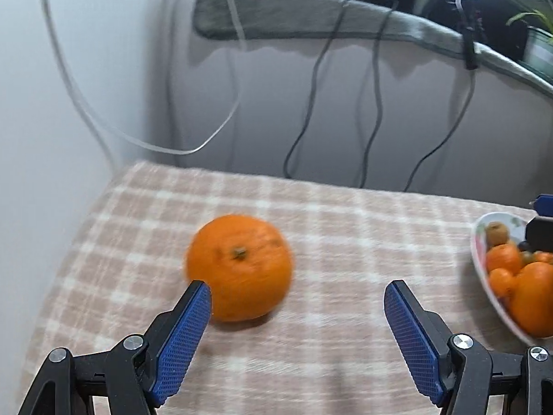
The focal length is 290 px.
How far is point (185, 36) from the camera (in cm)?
34.0
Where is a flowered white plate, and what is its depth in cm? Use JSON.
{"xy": [481, 225], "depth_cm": 25.5}
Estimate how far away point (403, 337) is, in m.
0.09
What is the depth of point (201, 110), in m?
0.43
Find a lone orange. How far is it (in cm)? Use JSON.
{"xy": [239, 266], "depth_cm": 16.2}
